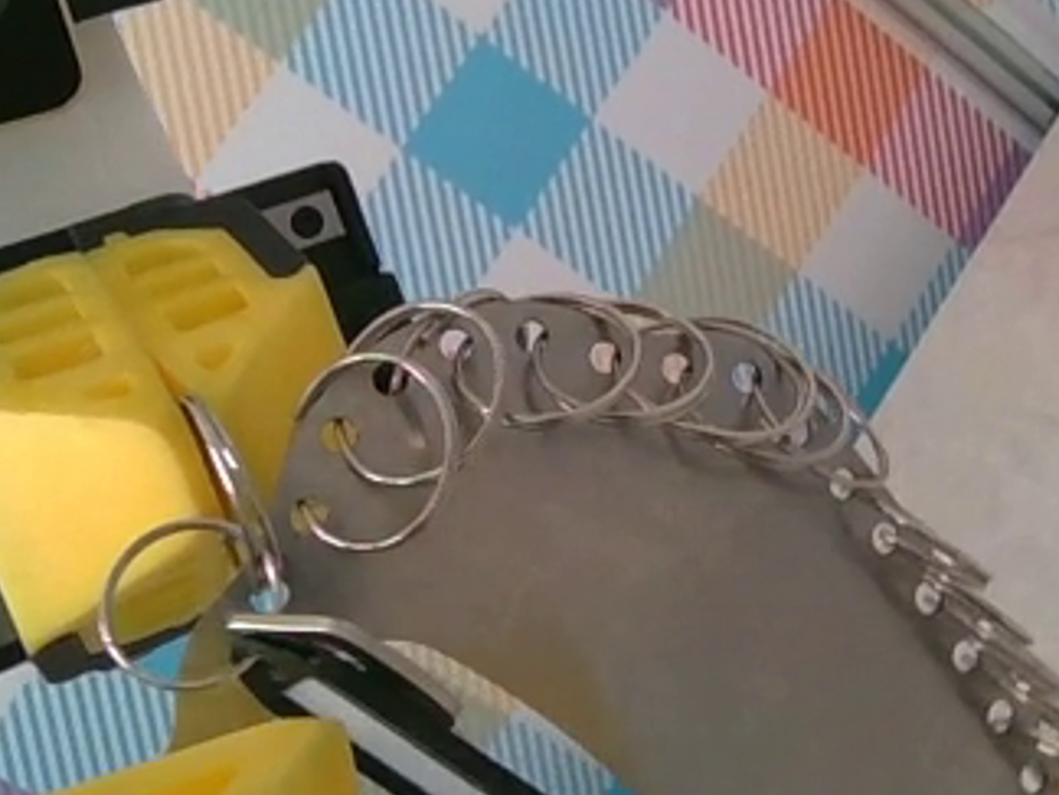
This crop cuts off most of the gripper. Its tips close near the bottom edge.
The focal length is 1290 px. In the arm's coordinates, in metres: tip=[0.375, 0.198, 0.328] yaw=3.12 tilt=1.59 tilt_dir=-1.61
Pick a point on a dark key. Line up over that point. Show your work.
Dark key: pixel (423, 734)
Spot straight below the gripper: below the image
Error right in the image ~ -0.046 m
Error up in the image ~ 0.039 m
Image right, in the arm's axes = (cos(yaw), sin(yaw)) = (cos(3.12), sin(3.12)) = (-1.000, 0.022)
Image up, in the arm's axes = (-sin(yaw), cos(yaw)) = (-0.022, -1.000)
Move = error right * image right + error up * image up = -0.046 * (-1.000, 0.022) + 0.039 * (-0.022, -1.000) = (0.045, -0.040) m
Goal = tip + move = (0.375, 0.198) + (0.045, -0.040) = (0.420, 0.158) m
Distance to move = sqrt(0.045**2 + (-0.040)**2) = 0.060 m
Lined up already (within 0.02 m)? 0.060 >= 0.02, so no
